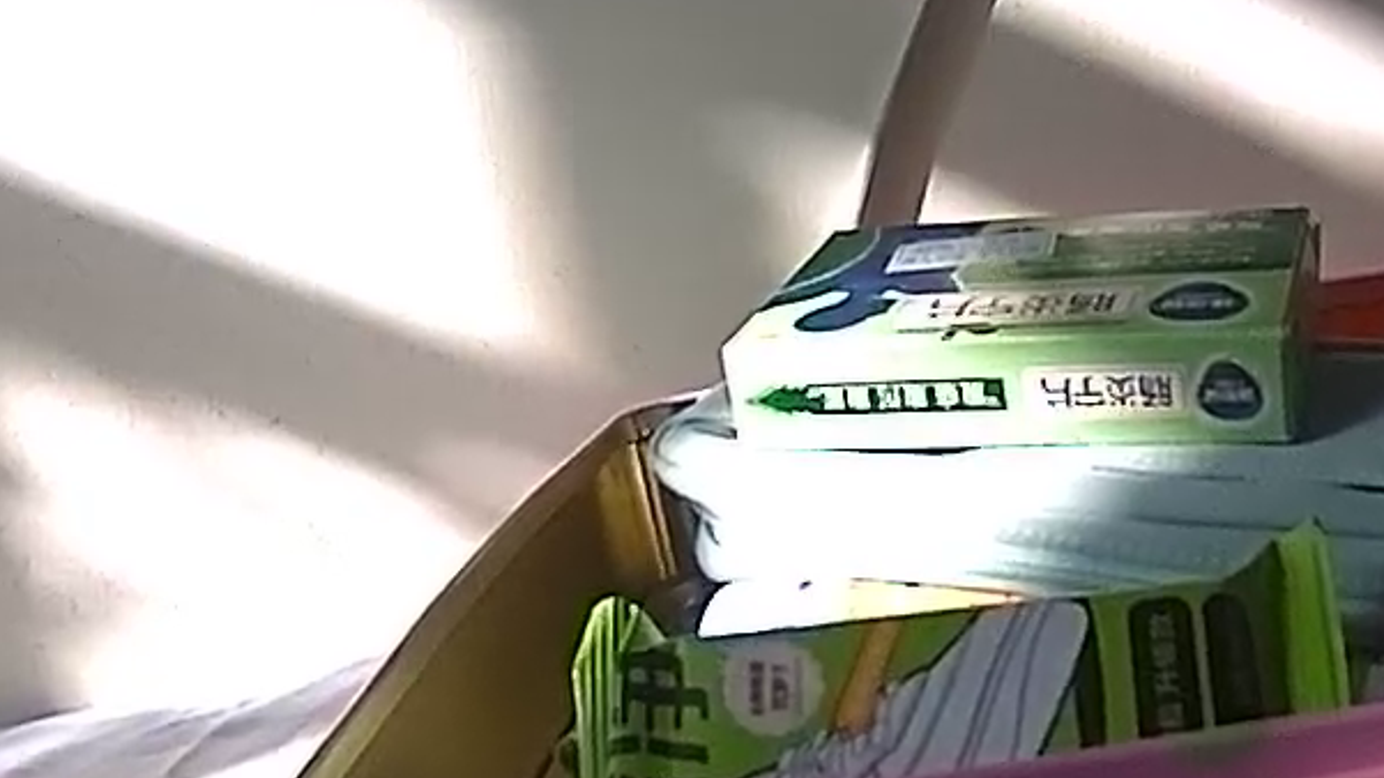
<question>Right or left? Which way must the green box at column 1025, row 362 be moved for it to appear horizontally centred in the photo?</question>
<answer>left</answer>
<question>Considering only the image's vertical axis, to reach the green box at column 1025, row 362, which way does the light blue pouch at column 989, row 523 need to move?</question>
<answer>up</answer>
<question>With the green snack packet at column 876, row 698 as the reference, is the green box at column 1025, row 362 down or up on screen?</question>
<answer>up</answer>
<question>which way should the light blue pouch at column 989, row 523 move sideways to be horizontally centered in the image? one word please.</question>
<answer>left</answer>
